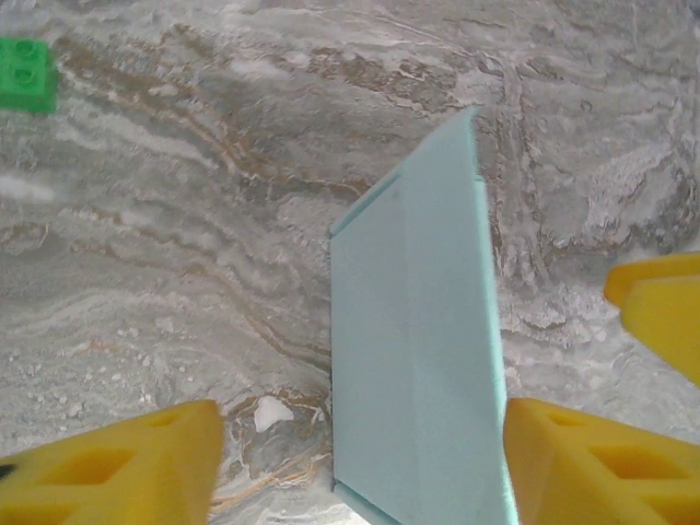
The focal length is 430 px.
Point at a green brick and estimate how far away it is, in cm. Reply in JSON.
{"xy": [27, 71], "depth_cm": 22.1}
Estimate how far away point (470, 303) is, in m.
0.143
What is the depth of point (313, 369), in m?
0.254
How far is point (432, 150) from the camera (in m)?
0.168
